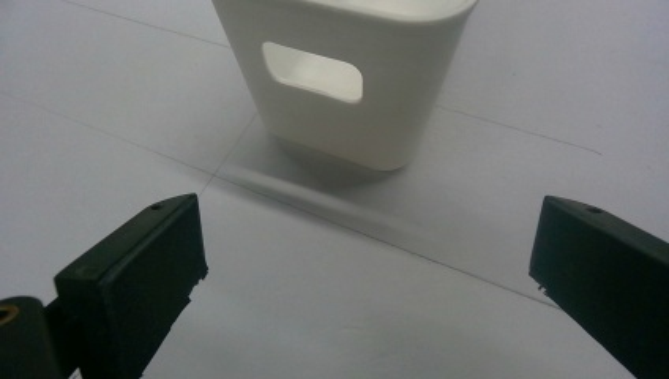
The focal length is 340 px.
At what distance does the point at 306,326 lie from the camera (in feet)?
0.489

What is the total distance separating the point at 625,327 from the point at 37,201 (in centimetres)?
24.8

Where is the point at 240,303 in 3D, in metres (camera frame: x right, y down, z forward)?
(-0.042, 0.052, 0.155)

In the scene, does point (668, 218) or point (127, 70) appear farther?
point (127, 70)

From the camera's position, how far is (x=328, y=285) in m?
0.157

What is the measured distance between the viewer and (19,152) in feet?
0.659

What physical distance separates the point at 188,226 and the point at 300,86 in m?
0.079

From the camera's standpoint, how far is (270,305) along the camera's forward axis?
0.504ft

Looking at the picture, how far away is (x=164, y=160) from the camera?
194 millimetres

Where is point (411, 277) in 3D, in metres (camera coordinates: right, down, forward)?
(0.035, 0.040, 0.157)

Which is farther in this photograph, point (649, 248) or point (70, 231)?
point (70, 231)

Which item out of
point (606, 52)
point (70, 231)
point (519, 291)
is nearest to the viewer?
point (519, 291)

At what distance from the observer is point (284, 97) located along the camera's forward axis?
0.495ft

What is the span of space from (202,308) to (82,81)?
18.2 cm

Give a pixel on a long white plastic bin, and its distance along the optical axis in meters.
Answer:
(347, 78), 0.215 meters

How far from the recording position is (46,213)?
0.593ft

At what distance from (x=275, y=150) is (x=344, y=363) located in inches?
4.47

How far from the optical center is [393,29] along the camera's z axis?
98mm
